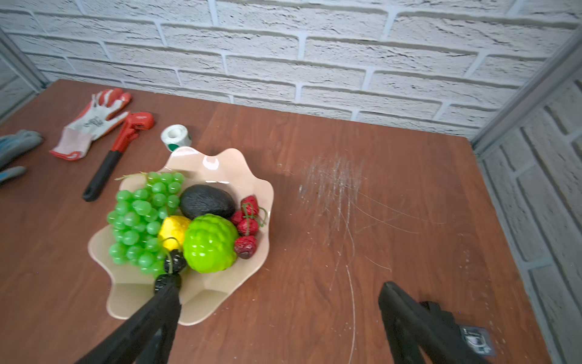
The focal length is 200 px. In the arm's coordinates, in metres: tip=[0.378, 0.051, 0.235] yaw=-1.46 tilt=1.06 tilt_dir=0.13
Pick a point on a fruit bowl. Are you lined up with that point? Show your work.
Fruit bowl: at (223, 171)
Where the gripper would land if lowered vertically: (282, 314)
Offset right in the image ≈ -0.105 m
Offset up in the image ≈ 0.207 m
Image right, in the arm's axes = (cos(yaw), sin(yaw)) = (cos(-1.46), sin(-1.46)) = (0.111, -0.994)
Image up, in the arm's axes = (-sin(yaw), cos(yaw)) = (0.994, 0.111)
Move = offset right × image right + offset up × image up = -0.105 × (0.111, -0.994) + 0.207 × (0.994, 0.111) = (0.194, 0.127) m
Goal = tip + move = (0.378, 0.051) + (0.194, 0.127) = (0.572, 0.178) m
Distance to move = √(0.194² + 0.127²) = 0.232 m
Lined up (within 0.02 m)? 0.232 ≥ 0.02, so no
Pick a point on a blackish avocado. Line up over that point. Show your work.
Blackish avocado: at (203, 200)
Where the gripper would land if lowered vertically: (282, 314)
Offset right in the image ≈ -0.121 m
Offset up in the image ≈ 0.140 m
Image right, in the arm's axes = (cos(yaw), sin(yaw)) = (cos(-1.46), sin(-1.46)) = (0.111, -0.994)
Image up, in the arm's axes = (-sin(yaw), cos(yaw)) = (0.994, 0.111)
Move = offset right × image right + offset up × image up = -0.121 × (0.111, -0.994) + 0.140 × (0.994, 0.111) = (0.126, 0.136) m
Goal = tip + move = (0.378, 0.051) + (0.126, 0.136) = (0.504, 0.187) m
Distance to move = √(0.126² + 0.136²) = 0.185 m
Lined up to begin with (within 0.02 m)? 0.185 ≥ 0.02, so no
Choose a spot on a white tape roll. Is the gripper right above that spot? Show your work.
White tape roll: at (176, 138)
Where the gripper would land if lowered vertically: (282, 314)
Offset right in the image ≈ -0.220 m
Offset up in the image ≈ 0.297 m
Image right, in the arm's axes = (cos(yaw), sin(yaw)) = (cos(-1.46), sin(-1.46)) = (0.111, -0.994)
Image up, in the arm's axes = (-sin(yaw), cos(yaw)) = (0.994, 0.111)
Move = offset right × image right + offset up × image up = -0.220 × (0.111, -0.994) + 0.297 × (0.994, 0.111) = (0.271, 0.252) m
Goal = tip + move = (0.378, 0.051) + (0.271, 0.252) = (0.649, 0.303) m
Distance to move = √(0.271² + 0.252²) = 0.370 m
Lined up (within 0.02 m)? 0.370 ≥ 0.02, so no
